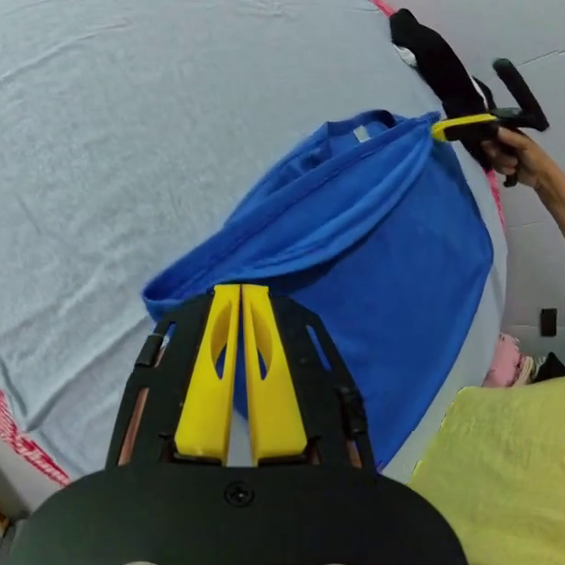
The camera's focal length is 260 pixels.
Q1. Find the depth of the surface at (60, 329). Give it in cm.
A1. Close to 14 cm.

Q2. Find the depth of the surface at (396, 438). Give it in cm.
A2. Close to 31 cm.

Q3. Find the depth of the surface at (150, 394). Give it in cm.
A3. Close to 6 cm.

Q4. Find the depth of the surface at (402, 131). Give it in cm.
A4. Close to 35 cm.

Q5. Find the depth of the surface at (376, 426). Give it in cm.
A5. Close to 29 cm.

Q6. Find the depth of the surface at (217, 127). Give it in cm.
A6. Close to 21 cm.

